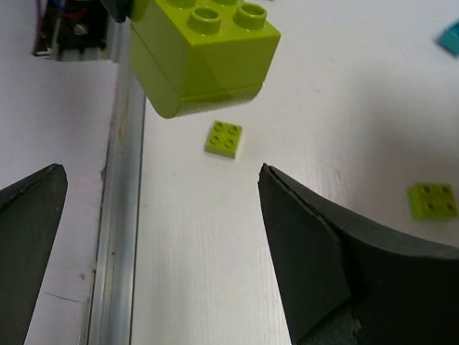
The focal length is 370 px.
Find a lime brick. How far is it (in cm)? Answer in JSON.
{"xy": [432, 202], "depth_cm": 33.5}
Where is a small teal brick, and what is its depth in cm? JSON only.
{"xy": [457, 39], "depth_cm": 40.7}
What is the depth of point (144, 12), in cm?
12.4
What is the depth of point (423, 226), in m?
0.34
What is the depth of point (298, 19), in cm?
47.1
